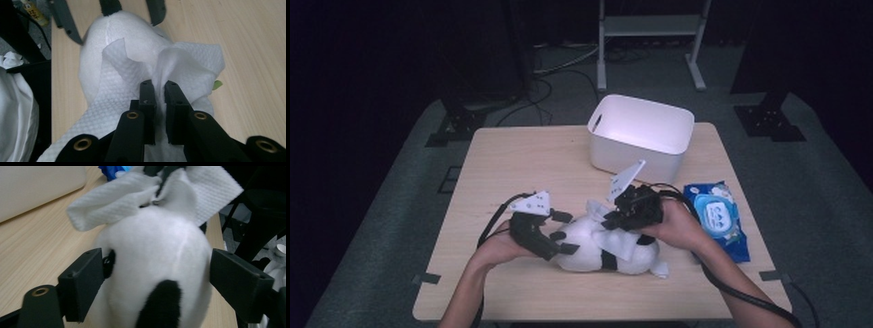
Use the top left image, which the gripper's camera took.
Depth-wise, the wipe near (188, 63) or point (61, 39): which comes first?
the wipe near (188, 63)
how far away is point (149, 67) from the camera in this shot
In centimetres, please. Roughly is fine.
11 cm
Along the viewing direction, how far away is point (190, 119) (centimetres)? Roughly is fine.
7 cm
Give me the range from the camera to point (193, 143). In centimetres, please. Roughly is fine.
6 cm
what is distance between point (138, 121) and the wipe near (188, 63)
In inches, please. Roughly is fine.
3 in
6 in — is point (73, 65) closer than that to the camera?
no
